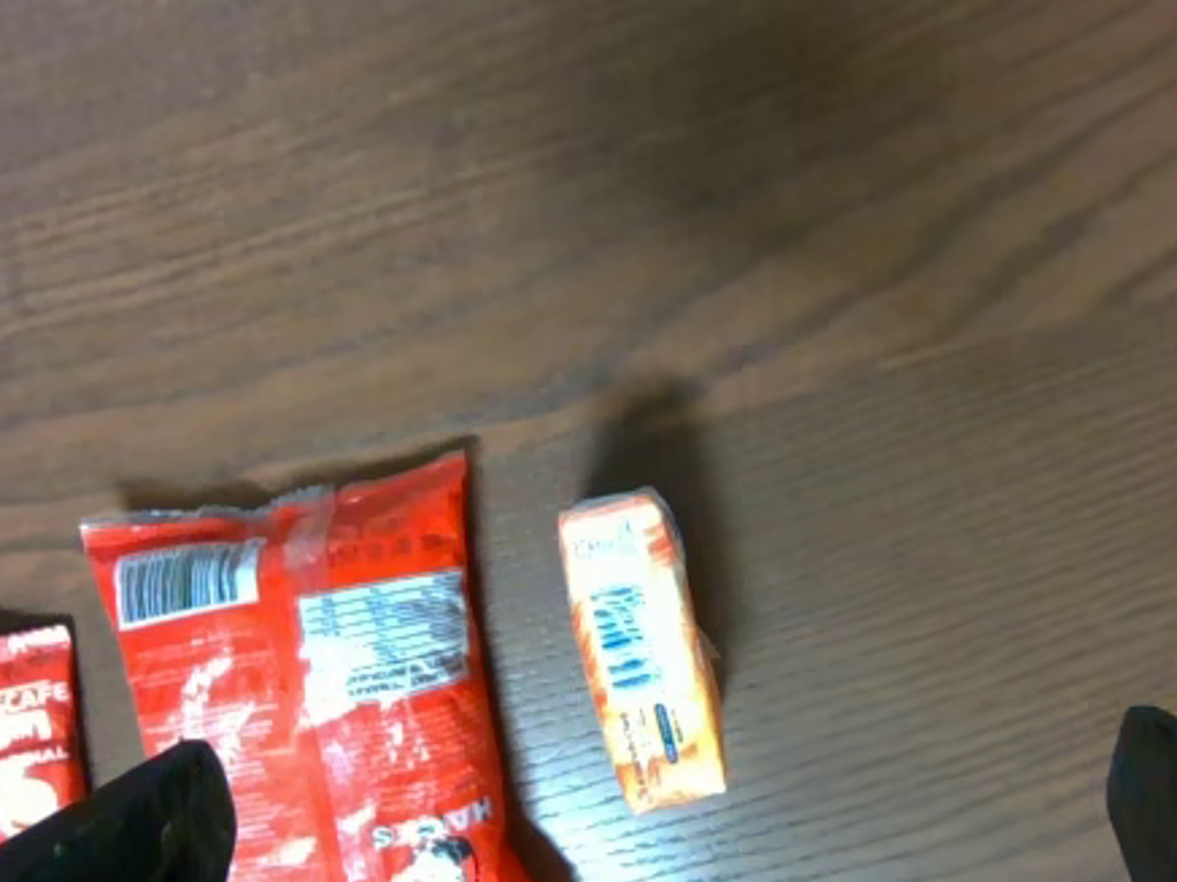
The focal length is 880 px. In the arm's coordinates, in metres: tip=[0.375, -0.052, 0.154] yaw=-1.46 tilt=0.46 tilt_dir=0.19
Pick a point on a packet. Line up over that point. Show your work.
Packet: pixel (635, 629)
Where the gripper would land: (666, 643)
Gap right in the picture ≈ -0.007 m
Gap up in the picture ≈ 0.004 m
Picture right, in the arm's axes = (cos(yaw), sin(yaw)) = (cos(-1.46), sin(-1.46)) = (0.111, -0.994)
Picture up, in the arm's axes = (-sin(yaw), cos(yaw)) = (0.994, 0.111)
Move = gap right · picture right + gap up · picture up = -0.007 · (0.111, -0.994) + 0.004 · (0.994, 0.111) = (0.003, 0.007) m
Goal = tip + move = (0.375, -0.052) + (0.003, 0.007) = (0.378, -0.045) m
Length of the move = √(0.003² + 0.007²) = 0.008 m
Lined up already (within 0.02 m)? 0.008 < 0.02, so yes
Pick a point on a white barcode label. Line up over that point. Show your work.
White barcode label: pixel (179, 581)
Where the gripper would land: (666, 643)
Gap right in the picture ≈ -0.132 m
Gap up in the picture ≈ 0.012 m
Picture right, in the arm's axes = (cos(yaw), sin(yaw)) = (cos(-1.46), sin(-1.46)) = (0.111, -0.994)
Picture up, in the arm's axes = (-sin(yaw), cos(yaw)) = (0.994, 0.111)
Move = gap right · picture right + gap up · picture up = -0.132 · (0.111, -0.994) + 0.012 · (0.994, 0.111) = (-0.003, 0.133) m
Goal = tip + move = (0.375, -0.052) + (-0.003, 0.133) = (0.372, 0.081) m
Length of the move = √((-0.003)² + 0.133²) = 0.133 m
Lined up already (within 0.02 m)? 0.133 ≥ 0.02, so no
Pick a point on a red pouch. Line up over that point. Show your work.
Red pouch: pixel (4, 675)
Where the gripper would land: (666, 643)
Gap right in the picture ≈ -0.197 m
Gap up in the picture ≈ -0.019 m
Picture right, in the arm's axes = (cos(yaw), sin(yaw)) = (cos(-1.46), sin(-1.46)) = (0.111, -0.994)
Picture up, in the arm's axes = (-sin(yaw), cos(yaw)) = (0.994, 0.111)
Move = gap right · picture right + gap up · picture up = -0.197 · (0.111, -0.994) + (-0.019) · (0.994, 0.111) = (-0.041, 0.194) m
Goal = tip + move = (0.375, -0.052) + (-0.041, 0.194) = (0.334, 0.142) m
Length of the move = √((-0.041)² + 0.194²) = 0.198 m
Lined up already (within 0.02 m)? 0.198 ≥ 0.02, so no
